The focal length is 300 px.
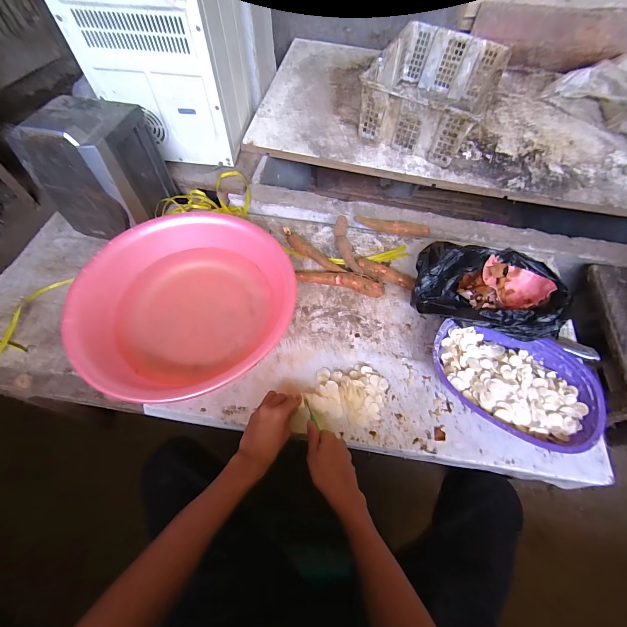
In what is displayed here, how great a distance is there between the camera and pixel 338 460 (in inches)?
18.67

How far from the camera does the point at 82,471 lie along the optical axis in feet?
3.450

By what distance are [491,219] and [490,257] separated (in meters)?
1.320

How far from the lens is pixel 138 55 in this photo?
0.671 metres

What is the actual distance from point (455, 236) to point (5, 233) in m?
2.256

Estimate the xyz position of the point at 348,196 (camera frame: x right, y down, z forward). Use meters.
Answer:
(0.205, -0.676, 1.736)

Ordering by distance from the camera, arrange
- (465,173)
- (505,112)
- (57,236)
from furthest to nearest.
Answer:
(505,112) > (465,173) > (57,236)

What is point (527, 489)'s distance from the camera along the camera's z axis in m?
1.068

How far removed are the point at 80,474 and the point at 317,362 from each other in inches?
40.38

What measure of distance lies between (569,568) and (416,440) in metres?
1.024

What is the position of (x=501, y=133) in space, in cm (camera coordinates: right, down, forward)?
(63.6, -60.9, 101.8)

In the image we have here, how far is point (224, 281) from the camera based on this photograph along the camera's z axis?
717 mm

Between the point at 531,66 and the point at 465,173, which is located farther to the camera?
the point at 531,66

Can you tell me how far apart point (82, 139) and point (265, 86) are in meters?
0.708

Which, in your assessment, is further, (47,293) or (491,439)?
(47,293)

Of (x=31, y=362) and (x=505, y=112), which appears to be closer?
(x=31, y=362)

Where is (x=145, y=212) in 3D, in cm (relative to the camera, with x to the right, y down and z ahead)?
(-41.4, -25.1, 74.2)

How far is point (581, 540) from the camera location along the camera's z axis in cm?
104.4

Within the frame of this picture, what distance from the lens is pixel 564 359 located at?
586 mm

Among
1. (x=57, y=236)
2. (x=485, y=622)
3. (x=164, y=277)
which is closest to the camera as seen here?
(x=485, y=622)

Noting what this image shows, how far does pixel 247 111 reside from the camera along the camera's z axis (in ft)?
3.159

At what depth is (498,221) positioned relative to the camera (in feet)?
5.514

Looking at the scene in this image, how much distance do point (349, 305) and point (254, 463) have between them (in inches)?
15.46
